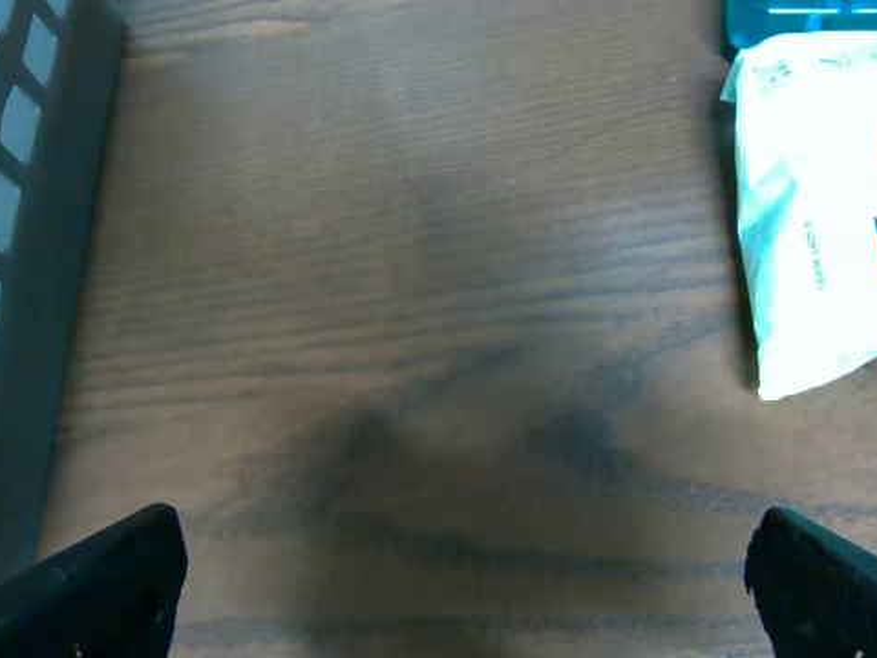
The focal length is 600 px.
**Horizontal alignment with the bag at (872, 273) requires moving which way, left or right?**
My answer: right.

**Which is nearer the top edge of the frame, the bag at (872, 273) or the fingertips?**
The bag at (872, 273) is nearer the top of the frame than the fingertips.

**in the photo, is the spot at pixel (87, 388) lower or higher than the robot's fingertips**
The spot at pixel (87, 388) is higher in the photo.

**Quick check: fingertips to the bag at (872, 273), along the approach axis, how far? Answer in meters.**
Approximately 0.077 meters.

